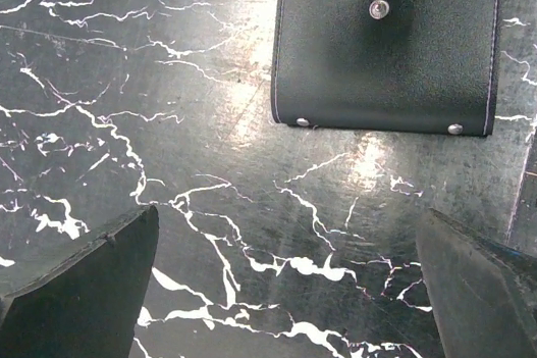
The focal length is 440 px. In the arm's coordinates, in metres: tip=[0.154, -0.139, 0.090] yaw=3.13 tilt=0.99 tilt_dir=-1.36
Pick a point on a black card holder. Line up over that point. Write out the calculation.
Black card holder: pixel (393, 73)
Going straight down, the gripper lands at: (338, 211)
Offset right in the picture ≈ 0.031 m
Offset up in the picture ≈ 0.063 m
Picture right, in the arm's axes = (cos(yaw), sin(yaw)) = (cos(3.13), sin(3.13)) = (-1.000, 0.012)
Picture up, in the arm's axes = (-sin(yaw), cos(yaw)) = (-0.012, -1.000)
Move = offset right * picture right + offset up * picture up = 0.031 * (-1.000, 0.012) + 0.063 * (-0.012, -1.000) = (-0.032, -0.063) m
New position = tip + move = (0.154, -0.139) + (-0.032, -0.063) = (0.122, -0.202) m
Length of the move = sqrt((-0.032)^2 + (-0.063)^2) = 0.071 m
Lined up to begin with (within 0.02 m)? 0.071 >= 0.02, so no
